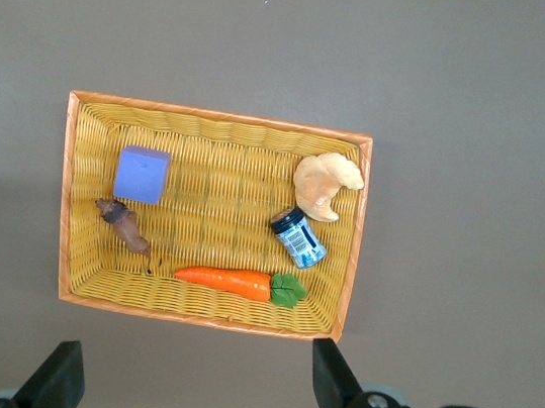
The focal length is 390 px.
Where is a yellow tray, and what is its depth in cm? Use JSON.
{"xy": [91, 150], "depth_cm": 53.7}
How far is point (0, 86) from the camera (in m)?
0.56
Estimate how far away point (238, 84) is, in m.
0.55
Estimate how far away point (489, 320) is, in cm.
58.9
